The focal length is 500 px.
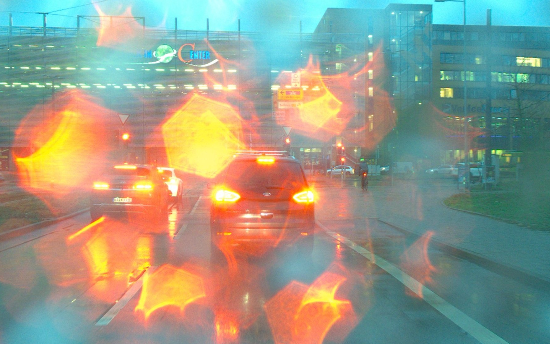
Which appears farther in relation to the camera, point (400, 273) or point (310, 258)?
point (310, 258)

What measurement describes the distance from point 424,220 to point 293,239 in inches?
261

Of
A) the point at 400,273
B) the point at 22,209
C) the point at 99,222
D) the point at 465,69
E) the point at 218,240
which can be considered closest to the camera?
the point at 400,273

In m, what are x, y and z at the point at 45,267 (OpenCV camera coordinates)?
(-3.45, 1.37, 7.59)

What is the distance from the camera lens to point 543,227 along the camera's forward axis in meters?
11.1

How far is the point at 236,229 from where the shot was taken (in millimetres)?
8035

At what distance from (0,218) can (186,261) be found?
8.38m

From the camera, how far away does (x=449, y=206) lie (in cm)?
1646

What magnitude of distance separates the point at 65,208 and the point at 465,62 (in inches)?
862

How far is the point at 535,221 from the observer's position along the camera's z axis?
39.3 ft

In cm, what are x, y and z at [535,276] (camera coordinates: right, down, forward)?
(368, 140, 697)

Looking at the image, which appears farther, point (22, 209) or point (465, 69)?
point (465, 69)

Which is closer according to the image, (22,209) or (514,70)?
(514,70)

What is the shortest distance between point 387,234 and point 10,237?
330 inches

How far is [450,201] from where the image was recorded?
18.2 metres

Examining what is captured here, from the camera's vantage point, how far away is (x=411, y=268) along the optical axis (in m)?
7.90

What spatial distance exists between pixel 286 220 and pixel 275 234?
271 millimetres

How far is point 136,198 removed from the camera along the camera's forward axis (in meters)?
14.0

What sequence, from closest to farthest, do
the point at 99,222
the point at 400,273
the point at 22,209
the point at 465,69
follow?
the point at 400,273 → the point at 99,222 → the point at 22,209 → the point at 465,69

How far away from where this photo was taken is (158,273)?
7.48 meters

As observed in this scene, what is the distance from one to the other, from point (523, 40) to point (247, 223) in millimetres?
5510

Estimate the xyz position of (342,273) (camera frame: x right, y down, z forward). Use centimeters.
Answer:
(108, 155, 796)

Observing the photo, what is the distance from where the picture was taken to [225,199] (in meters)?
8.15
